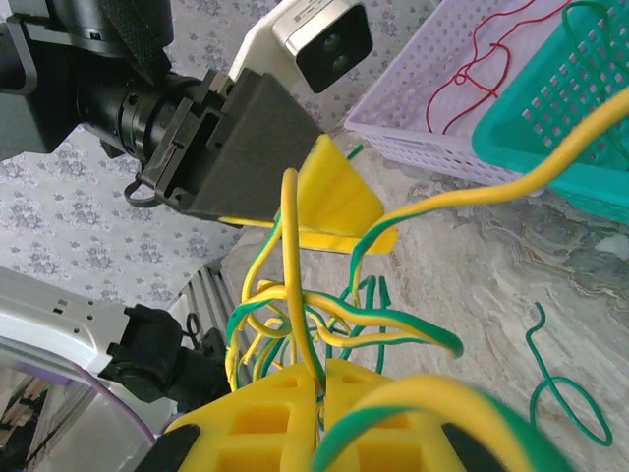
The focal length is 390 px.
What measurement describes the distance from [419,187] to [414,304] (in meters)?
0.156

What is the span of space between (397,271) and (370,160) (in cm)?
21.9

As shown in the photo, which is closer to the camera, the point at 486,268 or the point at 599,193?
the point at 599,193

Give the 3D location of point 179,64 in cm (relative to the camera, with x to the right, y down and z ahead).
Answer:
(-22.7, -28.6, 63.4)

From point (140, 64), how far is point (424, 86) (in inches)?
16.61

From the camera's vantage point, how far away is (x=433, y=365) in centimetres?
31.4

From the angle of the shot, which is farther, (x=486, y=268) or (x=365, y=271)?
(x=365, y=271)

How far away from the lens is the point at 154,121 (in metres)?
0.195

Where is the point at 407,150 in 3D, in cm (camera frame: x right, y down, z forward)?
(10.4, -9.7, 43.6)

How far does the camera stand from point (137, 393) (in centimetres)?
42.6

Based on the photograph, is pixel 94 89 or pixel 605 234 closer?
pixel 94 89

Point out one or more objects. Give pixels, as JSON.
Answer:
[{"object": "purple basket", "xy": [423, 128]}]

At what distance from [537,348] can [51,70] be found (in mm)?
345

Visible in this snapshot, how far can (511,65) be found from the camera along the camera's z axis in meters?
0.457

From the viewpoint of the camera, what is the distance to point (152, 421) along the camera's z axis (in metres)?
0.568

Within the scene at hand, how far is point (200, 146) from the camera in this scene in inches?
6.15

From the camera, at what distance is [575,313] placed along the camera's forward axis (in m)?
0.263

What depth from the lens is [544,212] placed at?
1.057 ft
